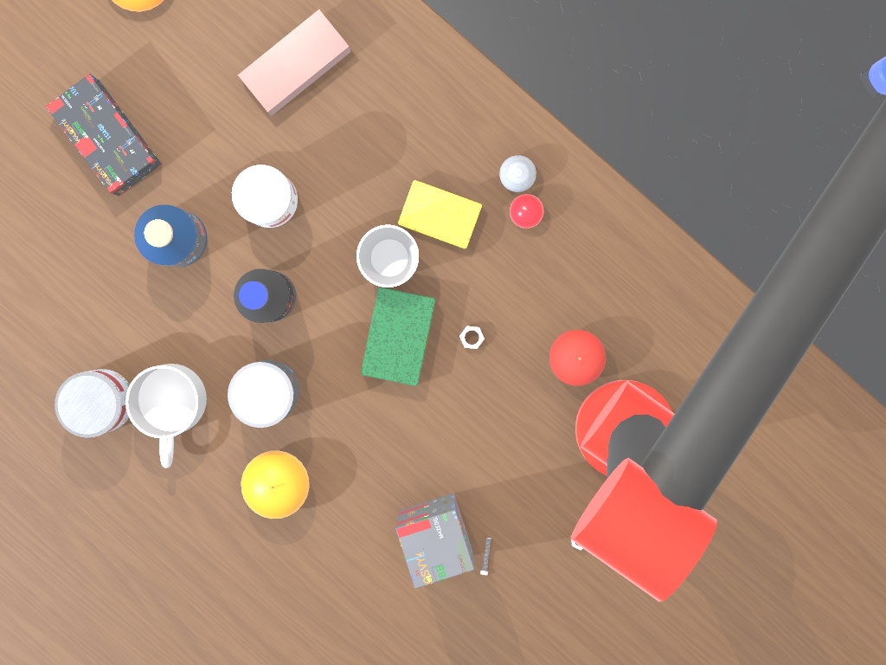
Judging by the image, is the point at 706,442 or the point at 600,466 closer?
the point at 706,442

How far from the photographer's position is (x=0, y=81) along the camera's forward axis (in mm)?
2378

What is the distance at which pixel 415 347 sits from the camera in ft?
7.696

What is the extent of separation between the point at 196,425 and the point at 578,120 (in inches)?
39.38

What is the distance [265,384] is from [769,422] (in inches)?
23.51

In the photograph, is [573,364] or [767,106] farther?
[767,106]

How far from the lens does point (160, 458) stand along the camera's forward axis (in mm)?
2317

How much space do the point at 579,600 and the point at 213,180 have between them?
0.656 metres

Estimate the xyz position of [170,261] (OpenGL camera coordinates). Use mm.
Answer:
(-304, 80, -2253)

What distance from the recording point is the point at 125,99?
2.378m

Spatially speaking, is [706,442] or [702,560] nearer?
[706,442]

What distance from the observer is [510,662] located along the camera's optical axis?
2.387 metres

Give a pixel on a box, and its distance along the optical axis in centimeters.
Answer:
[434,540], 219.0 centimeters

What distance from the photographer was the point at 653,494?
1.749 m

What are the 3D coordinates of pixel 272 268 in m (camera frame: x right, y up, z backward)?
(-0.201, 0.075, -2.381)

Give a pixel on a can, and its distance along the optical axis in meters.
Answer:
(92, 403), 2.272 meters

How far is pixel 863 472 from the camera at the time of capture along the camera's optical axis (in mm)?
2384

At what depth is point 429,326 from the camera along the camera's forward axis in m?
2.346

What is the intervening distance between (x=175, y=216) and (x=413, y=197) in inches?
11.25
